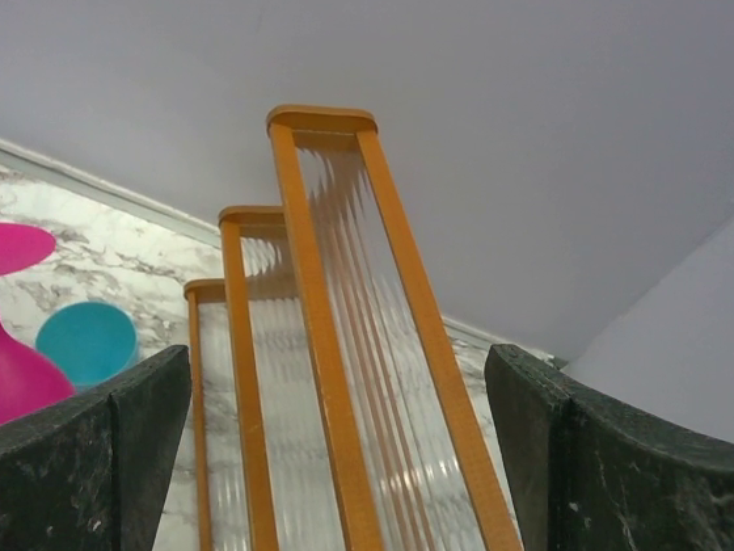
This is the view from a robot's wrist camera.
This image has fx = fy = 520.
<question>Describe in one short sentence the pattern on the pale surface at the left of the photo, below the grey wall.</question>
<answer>It has a marble pattern with grey veins on white.</answer>
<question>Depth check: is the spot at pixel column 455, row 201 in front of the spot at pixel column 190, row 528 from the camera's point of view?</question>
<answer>Nope</answer>
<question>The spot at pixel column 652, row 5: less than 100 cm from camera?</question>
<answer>Yep</answer>
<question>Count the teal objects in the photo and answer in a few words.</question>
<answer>One teal object</answer>
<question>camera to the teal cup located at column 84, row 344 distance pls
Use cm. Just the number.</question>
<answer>49.0</answer>
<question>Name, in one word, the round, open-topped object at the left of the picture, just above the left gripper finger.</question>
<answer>Cup</answer>
